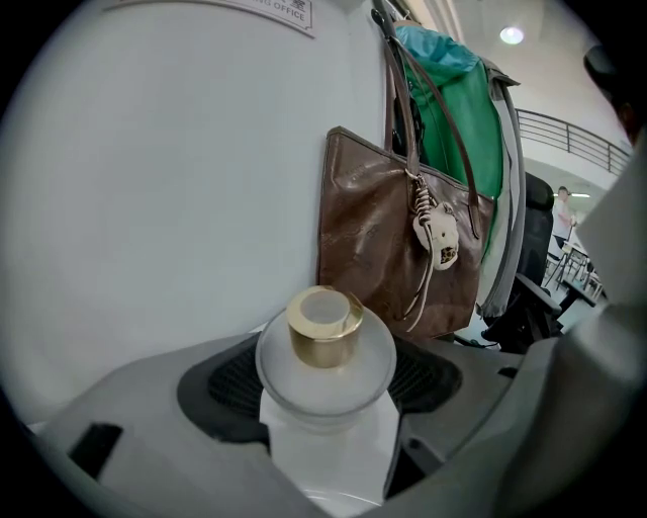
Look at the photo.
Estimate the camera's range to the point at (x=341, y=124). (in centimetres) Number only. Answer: 15.8
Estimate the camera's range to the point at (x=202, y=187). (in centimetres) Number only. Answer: 10.1
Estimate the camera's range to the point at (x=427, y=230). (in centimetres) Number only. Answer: 13.9
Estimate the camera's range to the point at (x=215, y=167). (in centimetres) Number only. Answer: 10.2
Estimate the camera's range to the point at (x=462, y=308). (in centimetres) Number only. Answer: 21.6
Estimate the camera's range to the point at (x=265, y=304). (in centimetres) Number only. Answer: 16.1
